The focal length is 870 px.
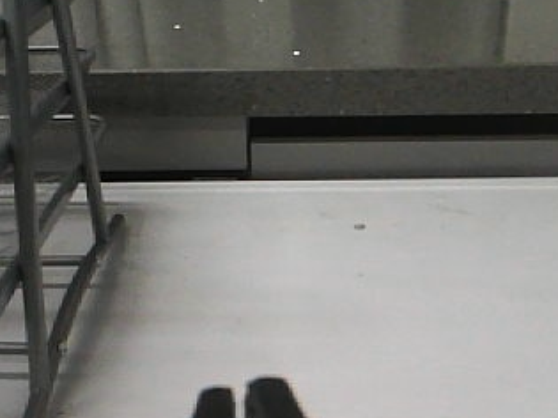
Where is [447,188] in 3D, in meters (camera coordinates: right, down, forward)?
(0.130, -0.016, 0.685)

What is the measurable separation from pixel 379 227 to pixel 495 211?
0.09 metres

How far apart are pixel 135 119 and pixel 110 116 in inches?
0.77

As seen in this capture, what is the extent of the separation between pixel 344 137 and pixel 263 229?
0.12 meters

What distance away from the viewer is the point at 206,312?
0.52 meters

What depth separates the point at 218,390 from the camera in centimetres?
10.9

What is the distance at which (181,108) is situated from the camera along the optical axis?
67.7cm

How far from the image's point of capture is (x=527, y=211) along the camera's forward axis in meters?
0.64

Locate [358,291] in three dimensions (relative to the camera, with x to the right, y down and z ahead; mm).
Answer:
(49, 51, 543)

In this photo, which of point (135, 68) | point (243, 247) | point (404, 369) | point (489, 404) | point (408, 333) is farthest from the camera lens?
point (135, 68)

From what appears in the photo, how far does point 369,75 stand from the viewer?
66.0 cm

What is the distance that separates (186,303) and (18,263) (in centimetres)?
13.9

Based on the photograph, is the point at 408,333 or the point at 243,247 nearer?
the point at 408,333

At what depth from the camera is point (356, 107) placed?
2.203 feet

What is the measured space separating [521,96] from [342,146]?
0.14 metres

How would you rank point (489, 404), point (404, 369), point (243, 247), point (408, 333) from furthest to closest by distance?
point (243, 247) > point (408, 333) > point (404, 369) > point (489, 404)

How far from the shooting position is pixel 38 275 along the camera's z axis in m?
0.42

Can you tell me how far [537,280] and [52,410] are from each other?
30.4 cm

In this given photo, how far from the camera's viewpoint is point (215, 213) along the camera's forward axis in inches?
25.53

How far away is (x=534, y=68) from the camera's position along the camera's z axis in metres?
0.66

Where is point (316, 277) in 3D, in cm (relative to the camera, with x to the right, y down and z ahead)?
(2.4, 4.4, 55.9)

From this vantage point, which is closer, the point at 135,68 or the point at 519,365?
the point at 519,365

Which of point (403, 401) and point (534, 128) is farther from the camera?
point (534, 128)
